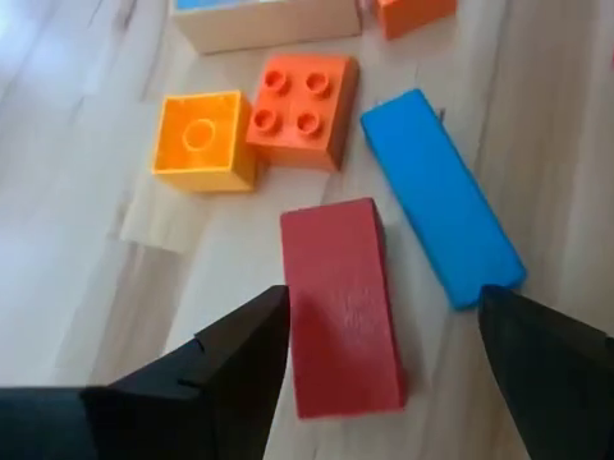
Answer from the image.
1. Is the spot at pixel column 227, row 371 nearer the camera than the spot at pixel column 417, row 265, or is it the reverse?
spot at pixel column 227, row 371
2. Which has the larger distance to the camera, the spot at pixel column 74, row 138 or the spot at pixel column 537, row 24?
spot at pixel column 74, row 138
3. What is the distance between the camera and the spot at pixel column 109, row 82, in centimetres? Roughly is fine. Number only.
20
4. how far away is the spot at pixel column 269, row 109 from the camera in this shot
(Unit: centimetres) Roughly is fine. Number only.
15
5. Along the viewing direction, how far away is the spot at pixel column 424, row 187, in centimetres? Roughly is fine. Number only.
13
